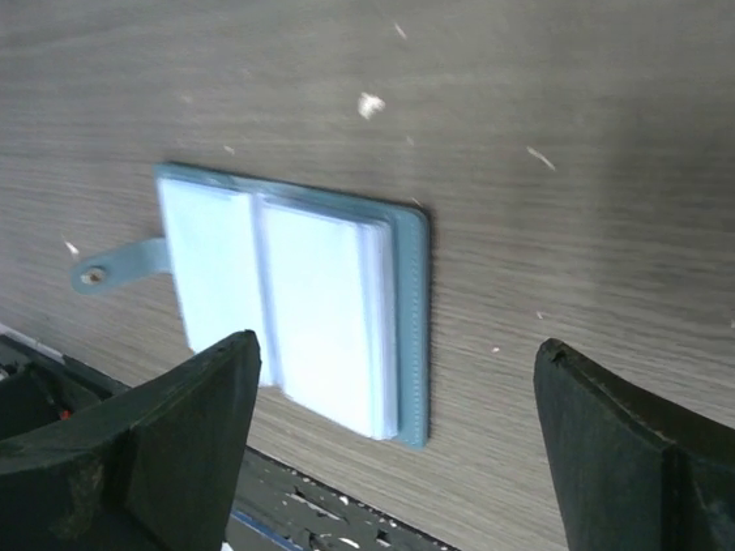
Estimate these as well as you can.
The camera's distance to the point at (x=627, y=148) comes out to 14.8 cm.
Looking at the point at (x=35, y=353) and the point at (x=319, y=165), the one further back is the point at (x=35, y=353).
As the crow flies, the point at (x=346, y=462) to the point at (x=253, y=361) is 14.9 cm.
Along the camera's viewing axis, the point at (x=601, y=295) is 16.7 cm out.
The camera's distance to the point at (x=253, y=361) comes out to 14.8 cm.
